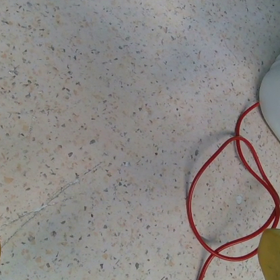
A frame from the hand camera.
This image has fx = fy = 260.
Prompt: Straight-line distance, the tabletop @ [44, 85] to the point at [196, 104] (inches)?
Response: 5 in

Prompt: Are the camera and the point at [75, 211] separated by more than 14 in?
Response: no

Prompt: Please tell me whether the point at [258, 83] or the point at [118, 65] is farther from the camera.
Response: the point at [258, 83]

Prompt: Taking depth into account, what's the distance between the point at [71, 234] and the point at [258, 83] (inches)?
Response: 9 in

Prompt: Estimate the distance from the camera to the tabletop @ [44, 85]. [inches]
Response: 7 in

Prompt: What's the camera depth reading for the point at [71, 234] (inches)?
Response: 7 in

Prompt: Can you tell how far the point at [94, 117] is from the camera (inches)?
Response: 8 in

Prompt: Work out how far the point at [239, 40] is from the camera's viewpoint. [inches]
Response: 11 in

